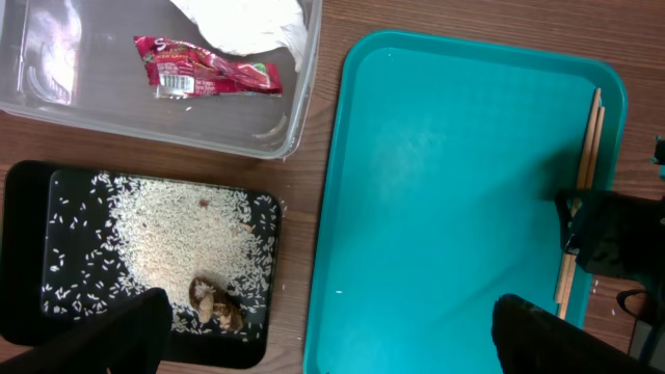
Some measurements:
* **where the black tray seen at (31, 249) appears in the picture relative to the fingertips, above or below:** above
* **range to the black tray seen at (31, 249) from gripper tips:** 41.6cm
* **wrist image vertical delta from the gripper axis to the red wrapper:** up: 2.5cm
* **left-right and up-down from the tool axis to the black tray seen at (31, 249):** left: 32.2cm, then down: 14.4cm
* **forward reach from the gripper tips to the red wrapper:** 27.9cm
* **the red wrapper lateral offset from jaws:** left: 12.4cm
